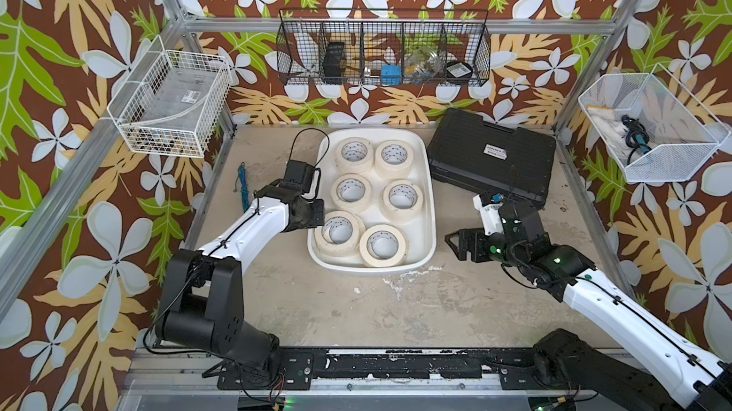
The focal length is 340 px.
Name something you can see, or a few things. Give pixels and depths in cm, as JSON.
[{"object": "white wire basket", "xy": [182, 100], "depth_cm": 79.6}, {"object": "blue item in basket", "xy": [391, 74], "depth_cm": 96.9}, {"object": "black box in basket", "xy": [333, 54], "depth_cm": 101.8}, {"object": "black wire basket", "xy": [328, 53], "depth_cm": 101.5}]
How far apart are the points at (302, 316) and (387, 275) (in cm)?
22.9
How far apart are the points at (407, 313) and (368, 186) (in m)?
0.346
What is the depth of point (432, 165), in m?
1.035
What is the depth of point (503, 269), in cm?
70.0
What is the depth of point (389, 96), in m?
1.176
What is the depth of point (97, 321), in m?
0.668
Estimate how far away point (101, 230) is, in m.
0.674
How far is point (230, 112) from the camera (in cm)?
123.5
